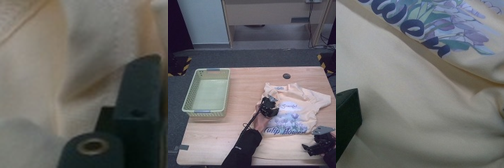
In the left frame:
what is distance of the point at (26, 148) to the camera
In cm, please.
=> 9.3 cm
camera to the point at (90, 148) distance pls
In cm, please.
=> 7.3 cm
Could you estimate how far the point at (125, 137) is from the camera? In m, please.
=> 0.073 m
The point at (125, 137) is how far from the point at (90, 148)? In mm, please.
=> 7 mm
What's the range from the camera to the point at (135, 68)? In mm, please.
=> 92 mm
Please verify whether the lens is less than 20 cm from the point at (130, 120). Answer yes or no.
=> yes
